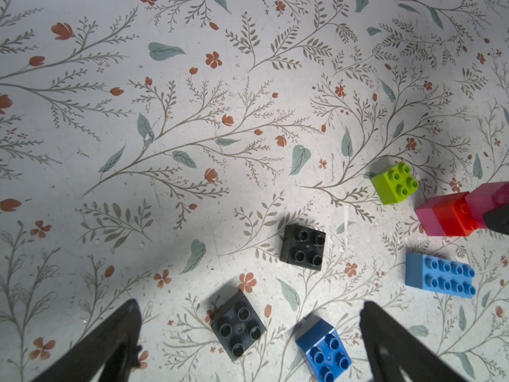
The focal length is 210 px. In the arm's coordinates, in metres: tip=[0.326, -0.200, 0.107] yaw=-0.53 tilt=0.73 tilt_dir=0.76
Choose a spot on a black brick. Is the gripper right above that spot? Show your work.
Black brick: pixel (237, 325)
Going straight down, the gripper lands at: (230, 279)
Offset right in the picture ≈ 0.004 m
Offset up in the picture ≈ -0.027 m
Picture right, in the arm's axes = (cos(yaw), sin(yaw)) = (cos(-0.53), sin(-0.53)) = (0.863, -0.506)
Picture up, in the arm's axes = (-sin(yaw), cos(yaw)) = (0.506, 0.863)
Move = offset right × picture right + offset up × picture up = 0.004 × (0.863, -0.506) + (-0.027) × (0.506, 0.863) = (-0.010, -0.025) m
Target = tip + move = (0.326, -0.200) + (-0.010, -0.025) = (0.316, -0.225) m
Length of the move = √((-0.010)² + (-0.025)²) = 0.027 m
Lined up (within 0.02 m)? 0.027 ≥ 0.02, so no
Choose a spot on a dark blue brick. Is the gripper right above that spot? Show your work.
Dark blue brick: pixel (325, 351)
Going straight down, the gripper lands at: (230, 279)
Offset right in the picture ≈ 0.075 m
Offset up in the picture ≈ -0.051 m
Picture right, in the arm's axes = (cos(yaw), sin(yaw)) = (cos(-0.53), sin(-0.53)) = (0.863, -0.506)
Picture up, in the arm's axes = (-sin(yaw), cos(yaw)) = (0.506, 0.863)
Move = offset right × picture right + offset up × picture up = 0.075 × (0.863, -0.506) + (-0.051) × (0.506, 0.863) = (0.039, -0.082) m
Target = tip + move = (0.326, -0.200) + (0.039, -0.082) = (0.365, -0.282) m
Length of the move = √(0.039² + (-0.082)²) = 0.091 m
Lined up (within 0.02 m)? 0.091 ≥ 0.02, so no
